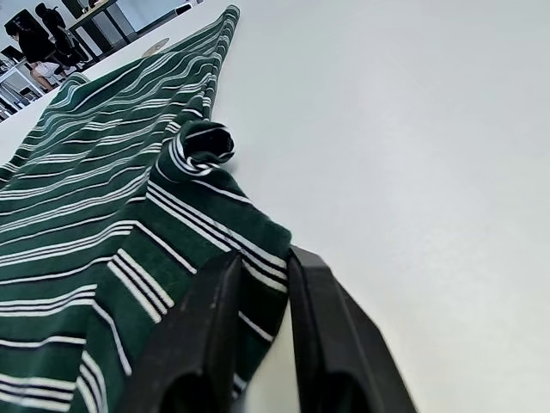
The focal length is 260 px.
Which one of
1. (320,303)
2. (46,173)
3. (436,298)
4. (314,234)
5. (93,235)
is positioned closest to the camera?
(320,303)

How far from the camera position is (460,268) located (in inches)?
3.67

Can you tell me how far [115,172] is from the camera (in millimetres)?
211

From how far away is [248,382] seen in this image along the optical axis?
0.303ft

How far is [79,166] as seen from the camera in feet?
0.81

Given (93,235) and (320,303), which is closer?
(320,303)

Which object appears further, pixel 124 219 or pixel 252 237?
pixel 124 219

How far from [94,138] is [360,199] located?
28.0 cm

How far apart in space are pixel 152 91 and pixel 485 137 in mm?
313

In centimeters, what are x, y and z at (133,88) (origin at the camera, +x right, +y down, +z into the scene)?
(-16.2, -15.6, 30.3)

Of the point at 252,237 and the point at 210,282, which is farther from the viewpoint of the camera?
the point at 252,237

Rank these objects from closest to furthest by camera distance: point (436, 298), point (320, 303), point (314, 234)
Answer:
point (320, 303), point (436, 298), point (314, 234)

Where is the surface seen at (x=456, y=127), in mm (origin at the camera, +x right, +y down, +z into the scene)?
(89, -46, 126)

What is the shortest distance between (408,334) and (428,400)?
0.062ft

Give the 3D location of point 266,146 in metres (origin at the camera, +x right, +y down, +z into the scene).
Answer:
(-0.004, -0.050, 0.171)

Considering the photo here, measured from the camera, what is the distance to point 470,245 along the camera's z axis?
9.6cm

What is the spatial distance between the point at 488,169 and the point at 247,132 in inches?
5.55

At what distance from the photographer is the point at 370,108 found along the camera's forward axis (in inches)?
6.07

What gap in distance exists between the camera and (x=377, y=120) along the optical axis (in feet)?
0.48

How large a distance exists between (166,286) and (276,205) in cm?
6.6

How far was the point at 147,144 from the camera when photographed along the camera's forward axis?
0.22 m

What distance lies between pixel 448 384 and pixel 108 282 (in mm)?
142

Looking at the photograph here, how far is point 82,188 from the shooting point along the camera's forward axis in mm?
218
